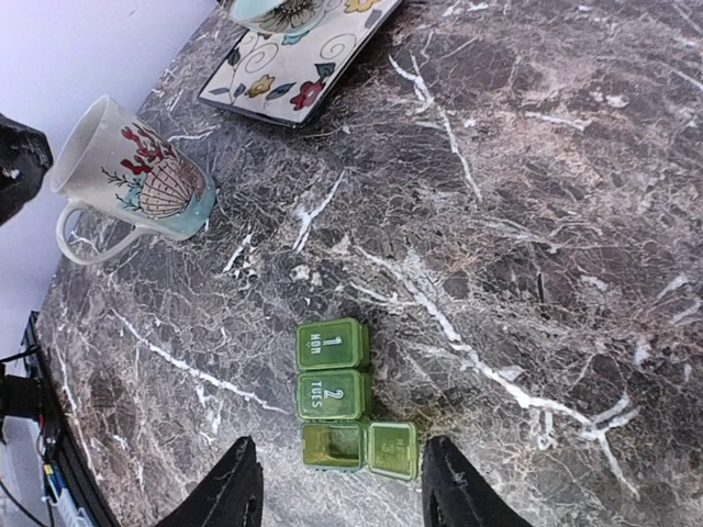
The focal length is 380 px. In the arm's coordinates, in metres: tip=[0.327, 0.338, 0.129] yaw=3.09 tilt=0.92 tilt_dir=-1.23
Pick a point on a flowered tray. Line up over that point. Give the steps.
Flowered tray: at (275, 77)
Where the gripper would land: (420, 433)
Error right in the image ≈ -0.128 m
Error up in the image ≈ 0.322 m
Image right, in the arm's axes = (cos(yaw), sin(yaw)) = (cos(3.09), sin(3.09)) = (-0.999, 0.052)
Image up, in the arm's axes = (-sin(yaw), cos(yaw)) = (-0.052, -0.999)
Move = error right × image right + error up × image up = -0.128 × (-0.999, 0.052) + 0.322 × (-0.052, -0.999) = (0.111, -0.328) m
Goal = tip + move = (0.327, 0.338) + (0.111, -0.328) = (0.438, 0.010) m
Distance to move = √(0.111² + (-0.328)²) = 0.346 m
Lined up already (within 0.02 m)? 0.346 ≥ 0.02, so no
